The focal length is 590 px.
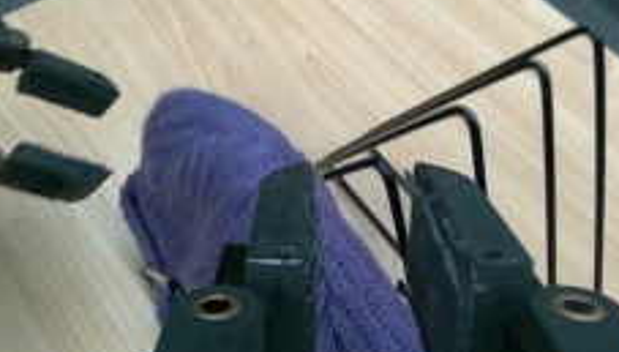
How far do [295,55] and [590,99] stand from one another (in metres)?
0.205

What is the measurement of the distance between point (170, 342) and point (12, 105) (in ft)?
1.257

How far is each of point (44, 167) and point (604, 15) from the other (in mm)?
1321

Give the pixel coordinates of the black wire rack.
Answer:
[549, 137]

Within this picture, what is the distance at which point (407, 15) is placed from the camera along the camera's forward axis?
440 mm

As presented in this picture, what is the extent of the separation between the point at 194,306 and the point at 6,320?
29.7cm

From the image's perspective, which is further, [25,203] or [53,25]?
[53,25]

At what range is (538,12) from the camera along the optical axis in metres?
0.446

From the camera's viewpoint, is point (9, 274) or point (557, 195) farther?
point (557, 195)

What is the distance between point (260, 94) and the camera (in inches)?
15.71

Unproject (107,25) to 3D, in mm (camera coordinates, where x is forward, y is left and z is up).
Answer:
(429, 146, 109)

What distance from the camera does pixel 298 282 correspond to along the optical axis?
0.074 m

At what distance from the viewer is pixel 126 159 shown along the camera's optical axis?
0.371 meters

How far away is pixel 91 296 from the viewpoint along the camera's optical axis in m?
0.326

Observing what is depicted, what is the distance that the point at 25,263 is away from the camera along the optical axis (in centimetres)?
33.5

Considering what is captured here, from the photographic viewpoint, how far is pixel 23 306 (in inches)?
12.67

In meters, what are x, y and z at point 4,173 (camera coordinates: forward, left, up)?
(0.225, 0.116, 0.001)
